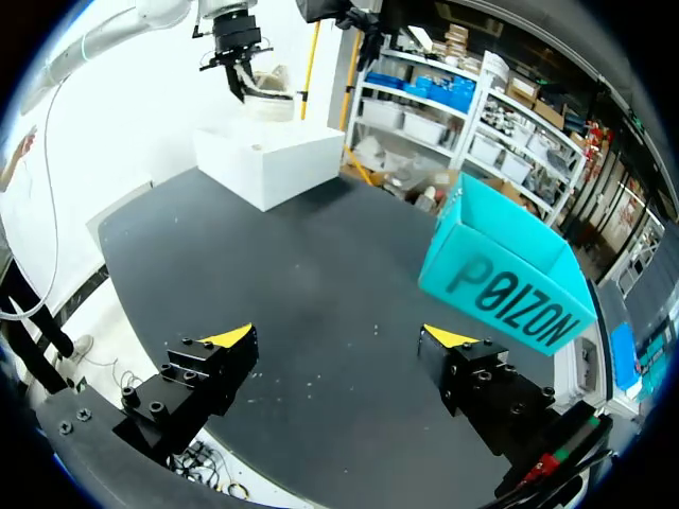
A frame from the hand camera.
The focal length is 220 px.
Q1. Could you estimate how far the box @ (271,159) is from the camera? Tell me briefly.
A1. Approximately 41.6 centimetres.

Q2. From where the camera is, is the spot at (348,363) the more distant one compared to the spot at (383,246)? True or false?
A2. false

Q3. What's the spatial distance between the box @ (271,159) and the shoe @ (262,98)? Answer in a sentence.
A3. It comes to 14.3 centimetres.

Q4. Range to the shoe @ (262,98)? Tell me briefly.
A4. Around 29.0 centimetres.

Q5. Along the viewing direction, how far away is the spot at (380,124)? Answer in a sentence.
A5. It's 201.7 centimetres away.

Q6. Measure how far the spot at (389,176) and the spot at (383,246) are from each other. Answer in a sentence.
A6. It's about 151.9 centimetres.

